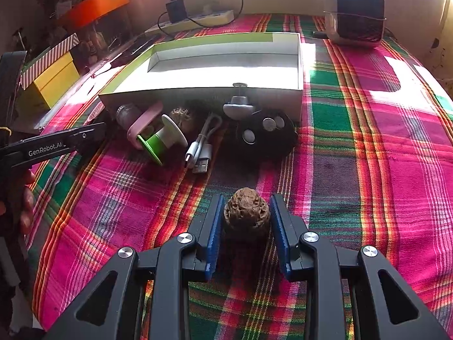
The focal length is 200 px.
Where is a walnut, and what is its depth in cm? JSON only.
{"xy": [247, 212], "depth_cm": 10.0}
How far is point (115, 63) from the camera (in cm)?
35.6
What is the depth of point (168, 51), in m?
0.29
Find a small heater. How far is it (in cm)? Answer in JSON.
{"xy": [355, 2], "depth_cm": 22.0}
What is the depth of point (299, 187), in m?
0.14
